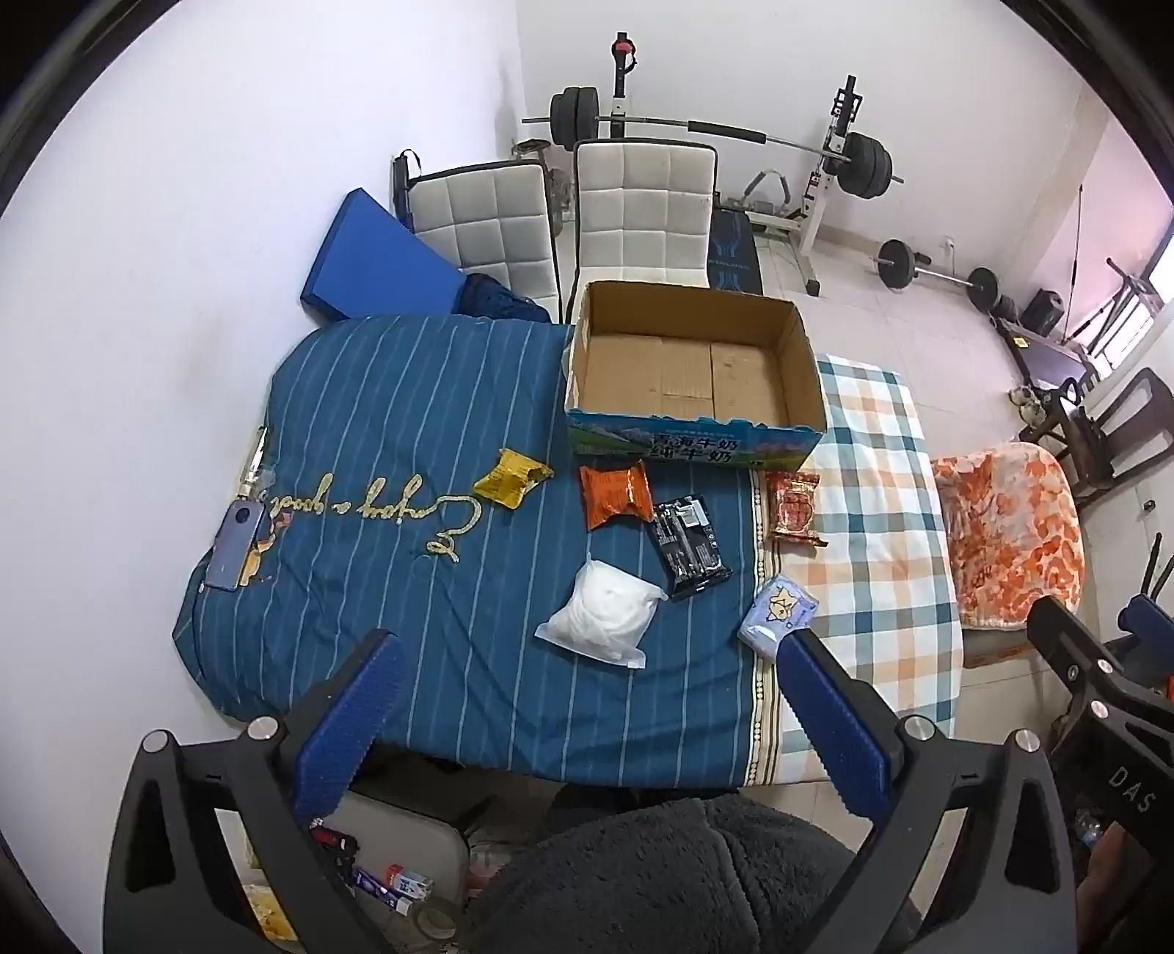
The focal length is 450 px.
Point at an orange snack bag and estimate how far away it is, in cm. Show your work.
Position in the image: (609, 492)
Opposite edges: (584, 498), (649, 489)
Apparent size = √((649 - 584)² + (498 - 489)²) = 66 px
True size ≈ 8.5 cm
Depth = focal length · true size / apparent size = 450 · 8.5 / 66 = 58.0 cm
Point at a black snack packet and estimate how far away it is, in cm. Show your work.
Position in the image: (682, 531)
Opposite edges: (674, 499), (702, 589)
Apparent size = √((702 - 674)² + (589 - 499)²) = 94 px
True size ≈ 12.2 cm
Depth = focal length · true size / apparent size = 450 · 12.2 / 94 = 58.4 cm
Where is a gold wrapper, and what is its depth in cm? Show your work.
Position in the image: (515, 472)
Opposite edges: (496, 501), (529, 458)
Apparent size = √((529 - 496)² + (501 - 458)²) = 54 px
True size ≈ 7.3 cm
Depth = focal length · true size / apparent size = 450 · 7.3 / 54 = 60.8 cm
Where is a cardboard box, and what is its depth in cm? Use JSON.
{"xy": [674, 372], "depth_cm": 68.0}
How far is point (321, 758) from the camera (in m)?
0.067
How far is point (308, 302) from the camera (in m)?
0.698
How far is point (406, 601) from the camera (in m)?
0.537
